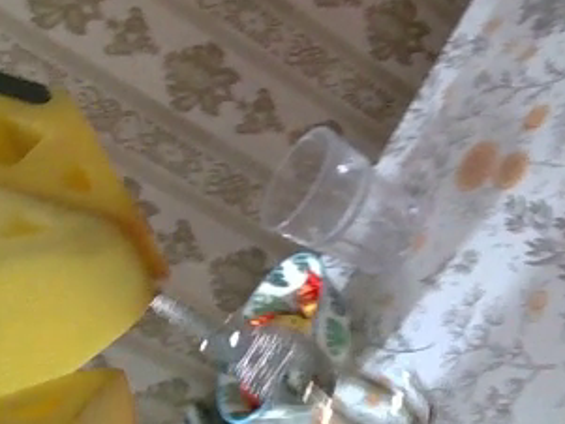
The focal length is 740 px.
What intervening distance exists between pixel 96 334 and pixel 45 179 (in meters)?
0.02

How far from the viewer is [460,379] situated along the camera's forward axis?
1.354ft

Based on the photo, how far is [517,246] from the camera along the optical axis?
42.1 cm

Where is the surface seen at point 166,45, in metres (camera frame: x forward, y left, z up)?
(0.650, 0.103, 0.148)

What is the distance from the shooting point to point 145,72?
651 millimetres

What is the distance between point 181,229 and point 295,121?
14.6 centimetres

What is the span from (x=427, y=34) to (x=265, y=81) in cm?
17.1

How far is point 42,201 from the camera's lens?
0.11m

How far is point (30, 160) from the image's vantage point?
116mm

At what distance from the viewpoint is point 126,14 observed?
2.086 ft

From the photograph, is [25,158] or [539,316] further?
[539,316]

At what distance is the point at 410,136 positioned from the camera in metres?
0.61

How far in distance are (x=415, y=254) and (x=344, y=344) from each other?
0.08 meters

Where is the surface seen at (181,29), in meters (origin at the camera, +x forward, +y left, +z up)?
(0.650, 0.090, 0.163)

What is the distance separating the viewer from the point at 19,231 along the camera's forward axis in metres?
0.10

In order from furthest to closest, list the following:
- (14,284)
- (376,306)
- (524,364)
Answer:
(376,306) → (524,364) → (14,284)

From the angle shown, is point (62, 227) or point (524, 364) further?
point (524, 364)
